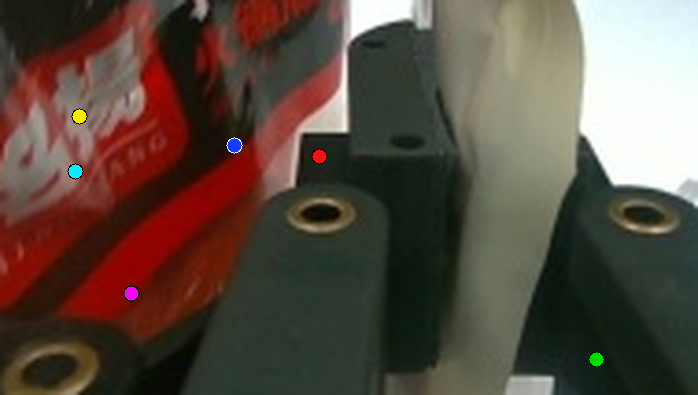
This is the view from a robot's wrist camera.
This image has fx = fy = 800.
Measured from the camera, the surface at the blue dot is 5.6in away.
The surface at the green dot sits 3.0in from the camera.
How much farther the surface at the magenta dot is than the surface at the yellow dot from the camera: 0.9in.
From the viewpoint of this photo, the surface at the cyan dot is 4.5in away.
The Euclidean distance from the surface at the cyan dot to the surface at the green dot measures 2.9in.
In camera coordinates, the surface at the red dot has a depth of 4.0in.
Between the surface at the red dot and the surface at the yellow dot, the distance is 1.4in.
